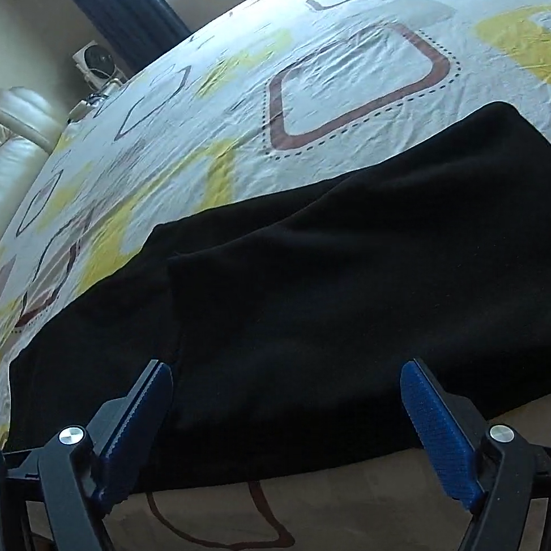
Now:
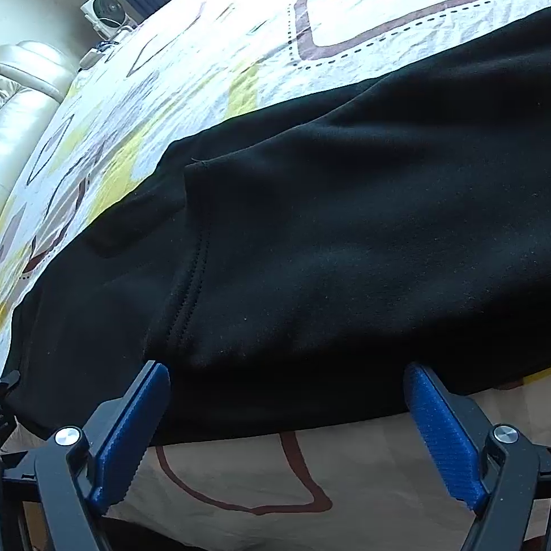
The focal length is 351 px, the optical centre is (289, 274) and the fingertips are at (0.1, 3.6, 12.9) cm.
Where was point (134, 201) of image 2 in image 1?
[123, 278]
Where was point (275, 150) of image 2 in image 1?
[242, 251]
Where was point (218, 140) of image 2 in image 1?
[198, 228]
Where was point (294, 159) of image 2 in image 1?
[258, 260]
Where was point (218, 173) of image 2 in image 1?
[196, 266]
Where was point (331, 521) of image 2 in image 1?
out of view
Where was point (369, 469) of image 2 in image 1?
[320, 510]
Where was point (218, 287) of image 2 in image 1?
[197, 366]
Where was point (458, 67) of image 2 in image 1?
[399, 177]
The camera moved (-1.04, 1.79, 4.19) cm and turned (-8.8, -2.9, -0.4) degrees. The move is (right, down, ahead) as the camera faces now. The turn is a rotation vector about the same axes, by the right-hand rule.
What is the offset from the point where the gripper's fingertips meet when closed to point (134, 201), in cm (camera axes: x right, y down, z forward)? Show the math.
Match in image 1: (123, 278)
Lens distortion: too large to triangulate
Depth by eye ≈ 27.9 cm
Right of the camera ≈ -13.5 cm
Down from the camera ≈ -6.3 cm
Offset = (right, down, depth) − fingertips = (-13.5, -6.3, 27.9) − (0.1, 3.6, 12.9) = (-13.6, -9.9, 15.0) cm
Would the fingertips close on that exact spot? no
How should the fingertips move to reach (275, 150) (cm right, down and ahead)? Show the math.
Match in image 1: (242, 251)
Lens distortion: too large to triangulate
Depth by eye ≈ 17.7 cm
Right of the camera ≈ -0.7 cm
Down from the camera ≈ -6.5 cm
Offset = (right, down, depth) − fingertips = (-0.7, -6.5, 17.7) − (0.1, 3.6, 12.9) = (-0.8, -10.1, 4.8) cm
Would the fingertips close on that exact spot? no
